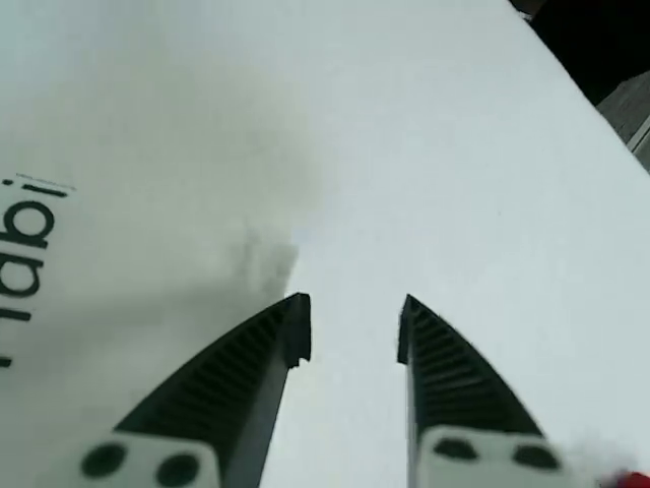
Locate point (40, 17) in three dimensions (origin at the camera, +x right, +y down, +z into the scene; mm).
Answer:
(-109, -83, 167)

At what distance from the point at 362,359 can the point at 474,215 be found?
84 mm

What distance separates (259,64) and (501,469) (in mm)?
171

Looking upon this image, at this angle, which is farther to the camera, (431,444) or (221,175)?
(221,175)

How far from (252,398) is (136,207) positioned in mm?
104

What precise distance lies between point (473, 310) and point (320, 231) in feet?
0.257

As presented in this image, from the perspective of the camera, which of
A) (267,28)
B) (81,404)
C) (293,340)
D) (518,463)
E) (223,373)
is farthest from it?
(267,28)

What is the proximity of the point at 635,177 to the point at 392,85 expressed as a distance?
5.64 inches

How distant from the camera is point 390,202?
200 millimetres

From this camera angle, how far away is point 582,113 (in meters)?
0.239

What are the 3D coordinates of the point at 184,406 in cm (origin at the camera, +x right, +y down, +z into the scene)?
(-2.9, 3.1, 8.9)

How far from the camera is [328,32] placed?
20.1 cm

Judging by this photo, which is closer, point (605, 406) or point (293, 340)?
point (293, 340)

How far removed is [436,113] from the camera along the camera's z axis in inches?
8.36

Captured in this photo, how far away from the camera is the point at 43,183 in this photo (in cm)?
16.0

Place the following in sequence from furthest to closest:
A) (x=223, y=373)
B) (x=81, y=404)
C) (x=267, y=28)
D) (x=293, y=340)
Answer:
(x=267, y=28) → (x=81, y=404) → (x=293, y=340) → (x=223, y=373)

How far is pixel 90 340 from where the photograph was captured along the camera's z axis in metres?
0.159

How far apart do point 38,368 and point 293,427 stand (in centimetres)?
9.1

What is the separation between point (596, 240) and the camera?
0.231 meters

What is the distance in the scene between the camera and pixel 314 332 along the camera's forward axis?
0.182 m

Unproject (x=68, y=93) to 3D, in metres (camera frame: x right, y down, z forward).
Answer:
(-0.097, -0.055, 0.166)

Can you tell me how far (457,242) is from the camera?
0.679 feet

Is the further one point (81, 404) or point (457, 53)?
point (457, 53)
